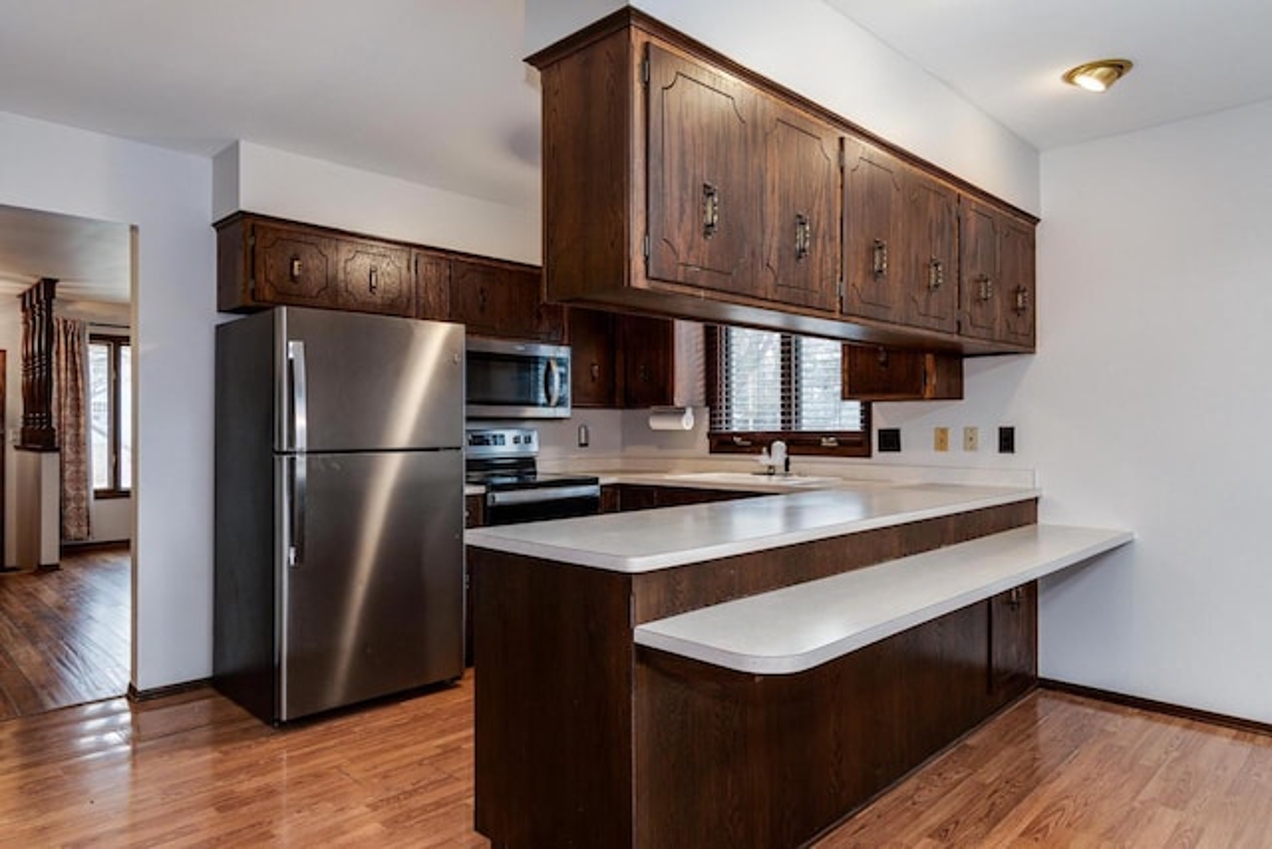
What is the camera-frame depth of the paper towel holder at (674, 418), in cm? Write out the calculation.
Opposite edges: (647, 419), (694, 419)
True size across the line of sight ≈ 28.8 cm
Apparent size = 694 − 647 = 47 px
Focal length ≈ 800 px
Depth = focal length × true size / apparent size = 800 × 28.8 / 47 = 490.2 cm
